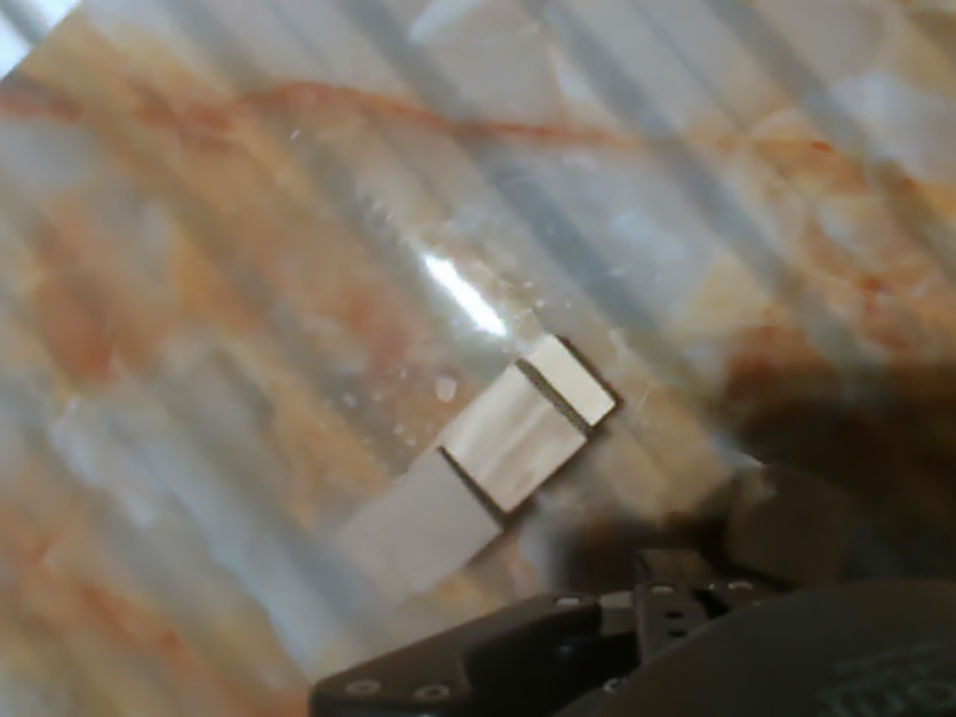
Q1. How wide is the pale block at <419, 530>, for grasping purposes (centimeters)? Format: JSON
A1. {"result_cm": 2.7}

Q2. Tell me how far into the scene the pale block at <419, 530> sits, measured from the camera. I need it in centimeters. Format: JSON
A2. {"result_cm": 24.3}

